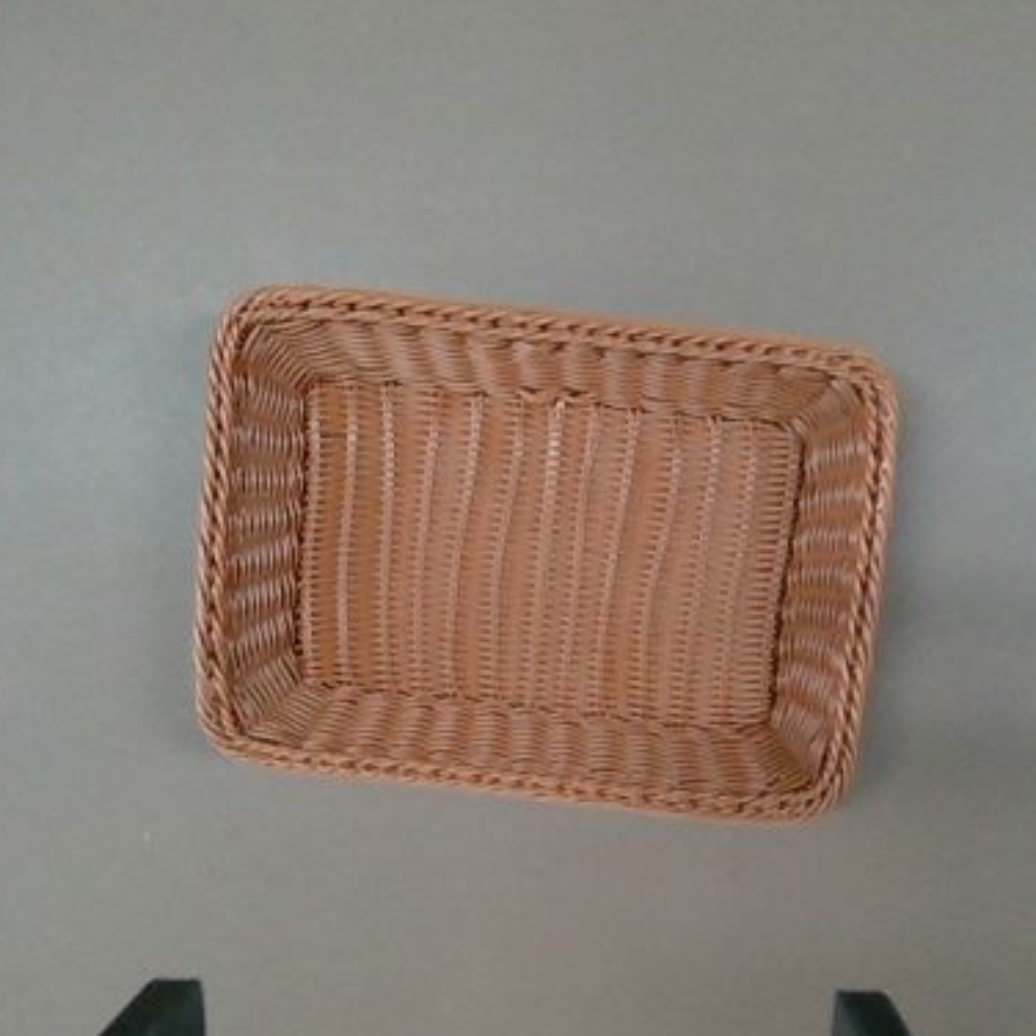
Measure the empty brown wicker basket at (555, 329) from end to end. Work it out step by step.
True span ≈ 34.5 cm
Opposite edges: (200, 516), (879, 592)
Apparent span = sqrt((879 - 200)^2 + (592 - 516)^2) = 683 px
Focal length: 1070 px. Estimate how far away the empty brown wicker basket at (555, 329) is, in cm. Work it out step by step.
Distance from the camera = focal length * true span / apparent span = 1070 * 34.5 / 683 = 54.0 cm
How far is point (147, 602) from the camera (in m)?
0.60
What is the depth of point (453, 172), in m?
0.57
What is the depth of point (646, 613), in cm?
59.8
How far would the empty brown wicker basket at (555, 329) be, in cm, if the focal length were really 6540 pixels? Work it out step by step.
Distance from the camera = focal length * true span / apparent span = 6540 * 34.5 / 683 = 330.4 cm
